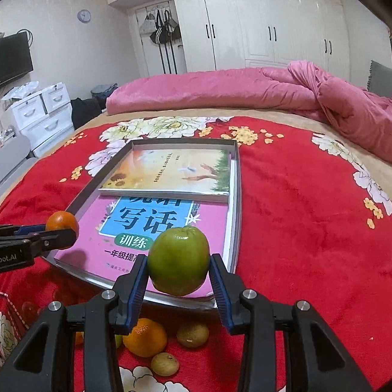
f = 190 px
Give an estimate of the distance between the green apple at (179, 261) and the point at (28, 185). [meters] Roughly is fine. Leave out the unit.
0.48

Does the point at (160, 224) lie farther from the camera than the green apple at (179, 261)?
yep

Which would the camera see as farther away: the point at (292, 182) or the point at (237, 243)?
point at (292, 182)

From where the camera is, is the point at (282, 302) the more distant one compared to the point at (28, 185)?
nope

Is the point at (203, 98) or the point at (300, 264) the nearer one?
point at (300, 264)

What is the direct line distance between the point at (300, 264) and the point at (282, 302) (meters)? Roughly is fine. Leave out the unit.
0.05

